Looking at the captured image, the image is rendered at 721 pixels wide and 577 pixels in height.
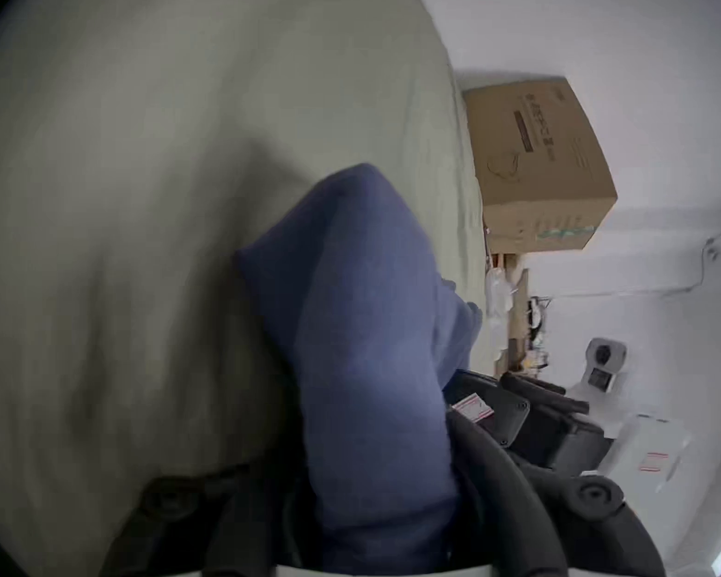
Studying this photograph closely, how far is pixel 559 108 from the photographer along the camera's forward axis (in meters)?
0.65

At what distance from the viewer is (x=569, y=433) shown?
0.10 metres

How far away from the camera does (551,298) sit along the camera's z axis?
2.55 m

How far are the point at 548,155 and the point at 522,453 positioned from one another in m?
0.96

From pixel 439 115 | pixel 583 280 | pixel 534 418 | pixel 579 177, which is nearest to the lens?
pixel 534 418

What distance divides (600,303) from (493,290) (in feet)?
9.25

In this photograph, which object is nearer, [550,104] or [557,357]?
[550,104]

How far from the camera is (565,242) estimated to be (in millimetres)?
924

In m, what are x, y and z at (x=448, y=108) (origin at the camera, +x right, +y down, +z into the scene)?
(0.141, -0.303, 0.357)

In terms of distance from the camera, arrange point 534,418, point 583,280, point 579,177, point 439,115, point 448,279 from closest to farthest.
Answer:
1. point 534,418
2. point 448,279
3. point 439,115
4. point 579,177
5. point 583,280

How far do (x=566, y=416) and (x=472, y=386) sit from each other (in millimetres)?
66

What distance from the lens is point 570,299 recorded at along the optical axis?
2416 mm

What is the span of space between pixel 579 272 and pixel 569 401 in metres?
3.29

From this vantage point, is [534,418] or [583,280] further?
[583,280]

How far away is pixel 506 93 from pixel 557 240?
67.7 cm

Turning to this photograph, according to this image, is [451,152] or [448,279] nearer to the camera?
[448,279]

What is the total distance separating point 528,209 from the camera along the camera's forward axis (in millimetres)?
741

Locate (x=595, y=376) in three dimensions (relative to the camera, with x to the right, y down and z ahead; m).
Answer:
(0.174, 0.067, 0.136)

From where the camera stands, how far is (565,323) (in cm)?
241.3

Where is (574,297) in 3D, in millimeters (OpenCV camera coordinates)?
(2494, 117, 2392)

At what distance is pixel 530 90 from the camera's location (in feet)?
2.36

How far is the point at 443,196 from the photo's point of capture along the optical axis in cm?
24.3

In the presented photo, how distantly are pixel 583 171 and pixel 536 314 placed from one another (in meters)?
2.07
